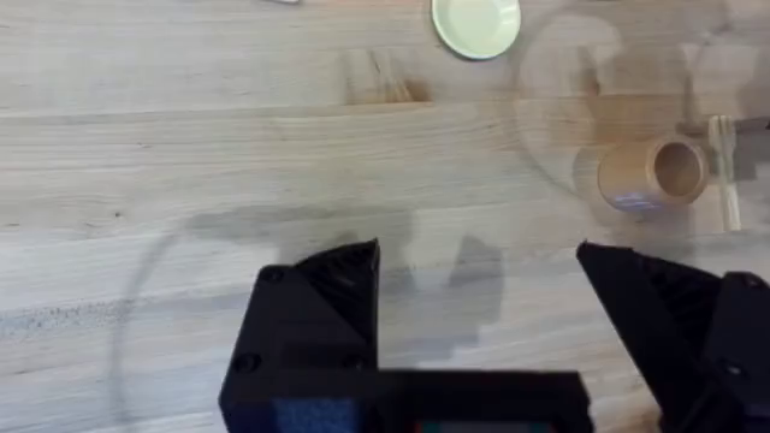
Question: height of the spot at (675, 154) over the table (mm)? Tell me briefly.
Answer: Its height is 50 mm.

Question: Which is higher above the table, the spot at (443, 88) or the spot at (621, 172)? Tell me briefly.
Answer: The spot at (621, 172) is higher.

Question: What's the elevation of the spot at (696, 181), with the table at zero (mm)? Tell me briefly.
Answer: It's 57 mm up.

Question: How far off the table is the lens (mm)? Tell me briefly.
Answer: It's 354 mm up.

